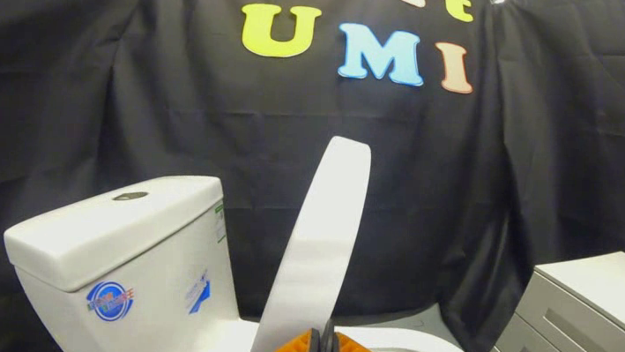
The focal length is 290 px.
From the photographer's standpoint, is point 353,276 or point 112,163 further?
point 353,276

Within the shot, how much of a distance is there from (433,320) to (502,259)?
0.450m

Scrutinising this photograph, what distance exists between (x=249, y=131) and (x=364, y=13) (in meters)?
0.803

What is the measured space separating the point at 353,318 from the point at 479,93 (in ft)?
4.311

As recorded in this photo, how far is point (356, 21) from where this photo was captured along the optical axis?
108.8cm

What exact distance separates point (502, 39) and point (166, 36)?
5.155 feet

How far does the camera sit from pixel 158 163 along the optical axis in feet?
3.088

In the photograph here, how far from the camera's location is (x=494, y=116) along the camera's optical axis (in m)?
1.108

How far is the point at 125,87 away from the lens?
900 millimetres

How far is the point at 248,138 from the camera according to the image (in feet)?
3.281

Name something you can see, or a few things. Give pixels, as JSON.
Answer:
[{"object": "grey drawer cabinet", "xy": [576, 342]}, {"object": "black cloth wall", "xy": [65, 104]}, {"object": "white toilet tank", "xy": [127, 263]}, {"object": "small flush button", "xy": [130, 195]}]

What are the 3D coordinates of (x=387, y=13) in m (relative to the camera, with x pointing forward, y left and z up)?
(1.112, -0.324, 0.881)

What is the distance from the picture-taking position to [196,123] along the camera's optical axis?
976 mm

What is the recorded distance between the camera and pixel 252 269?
1.005 metres

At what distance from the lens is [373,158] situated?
1.056 m

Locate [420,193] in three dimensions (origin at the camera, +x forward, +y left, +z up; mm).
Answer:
(1103, -435, -73)

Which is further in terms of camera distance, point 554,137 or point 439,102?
point 439,102
